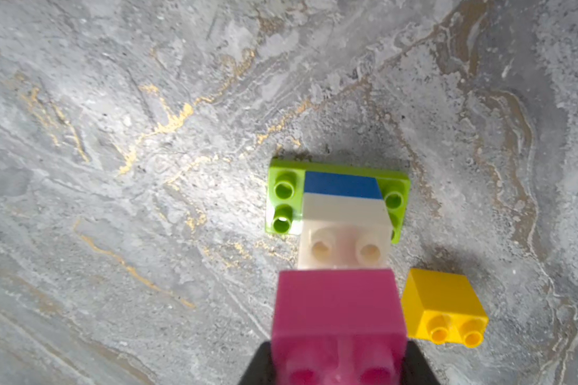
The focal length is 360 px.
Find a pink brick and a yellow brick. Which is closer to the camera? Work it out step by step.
Pink brick: at (337, 320), depth ≈ 8.4 cm
Yellow brick: at (443, 309), depth ≈ 16.4 cm
Comparison: 8.4 < 16.4
Closer to the camera: pink brick
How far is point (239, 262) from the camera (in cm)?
18.0
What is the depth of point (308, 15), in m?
0.142
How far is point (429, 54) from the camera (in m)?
0.150
